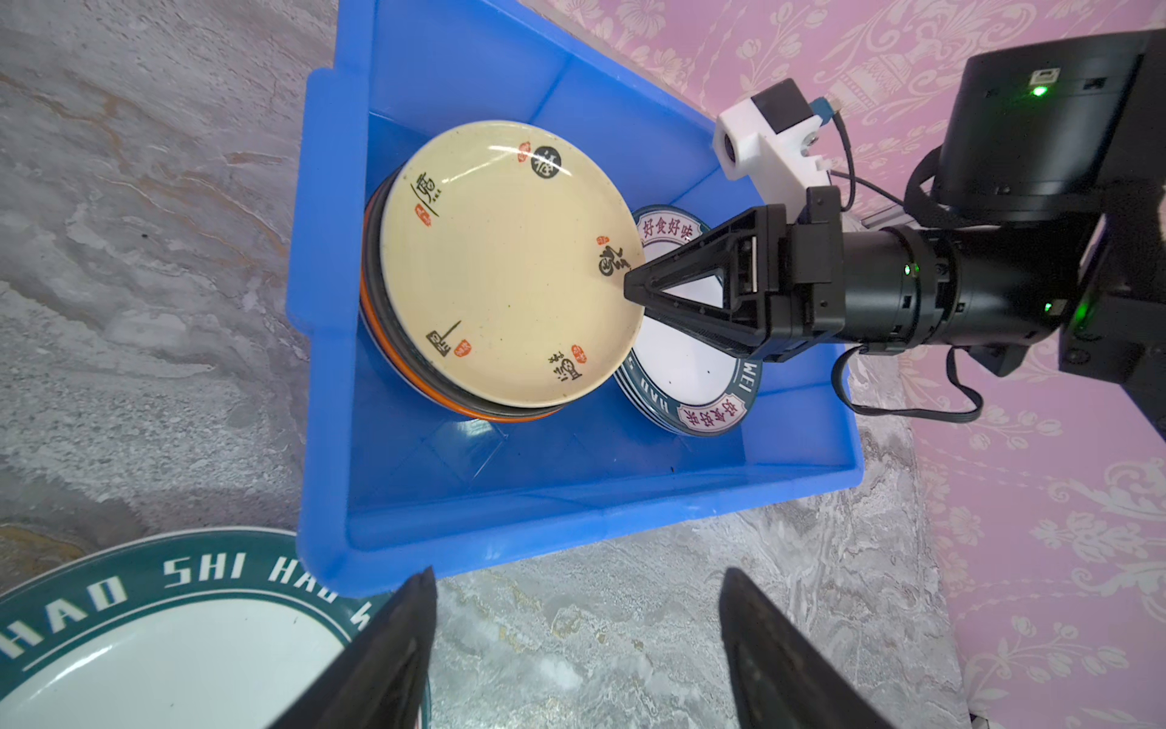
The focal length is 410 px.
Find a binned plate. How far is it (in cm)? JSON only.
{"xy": [512, 246], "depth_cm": 24.1}
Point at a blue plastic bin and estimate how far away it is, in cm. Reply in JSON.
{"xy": [427, 487], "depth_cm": 22.4}
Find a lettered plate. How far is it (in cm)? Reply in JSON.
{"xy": [184, 629], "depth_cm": 16.0}
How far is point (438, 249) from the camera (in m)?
0.217
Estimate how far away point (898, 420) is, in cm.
62.0
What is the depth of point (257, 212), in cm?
20.9
